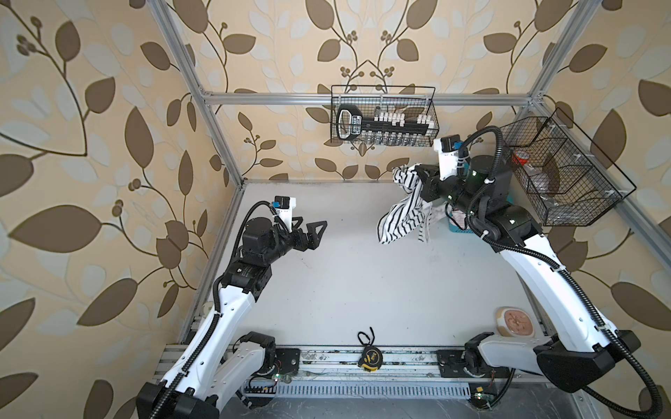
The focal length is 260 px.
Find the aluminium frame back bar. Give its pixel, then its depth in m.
(202, 99), 0.927 m
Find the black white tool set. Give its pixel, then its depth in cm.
(383, 127), 85.0 cm
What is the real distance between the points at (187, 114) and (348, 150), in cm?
61.0
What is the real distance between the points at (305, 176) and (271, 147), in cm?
21.1
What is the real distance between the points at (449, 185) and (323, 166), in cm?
73.5
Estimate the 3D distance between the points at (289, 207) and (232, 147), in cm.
64.8
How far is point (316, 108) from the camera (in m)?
0.98
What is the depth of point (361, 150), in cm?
113.2
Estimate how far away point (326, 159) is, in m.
1.17
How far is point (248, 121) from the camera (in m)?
1.02
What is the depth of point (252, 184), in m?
1.23
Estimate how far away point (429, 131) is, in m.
0.85
